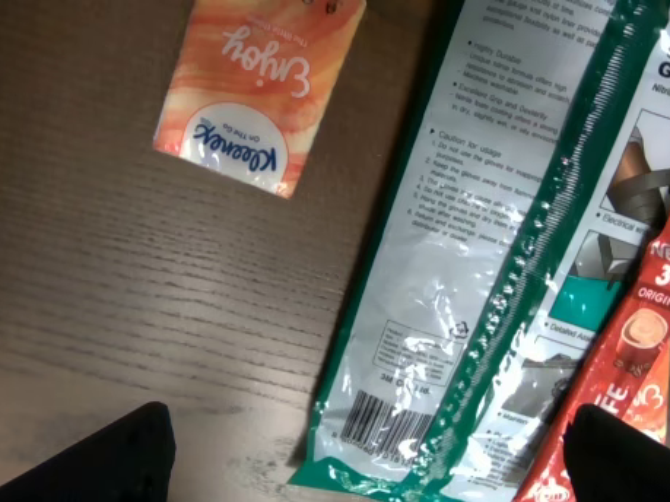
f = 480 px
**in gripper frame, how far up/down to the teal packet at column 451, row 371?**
Down: 2.4 inches.

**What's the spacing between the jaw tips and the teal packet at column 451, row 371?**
Around 4.7 inches.

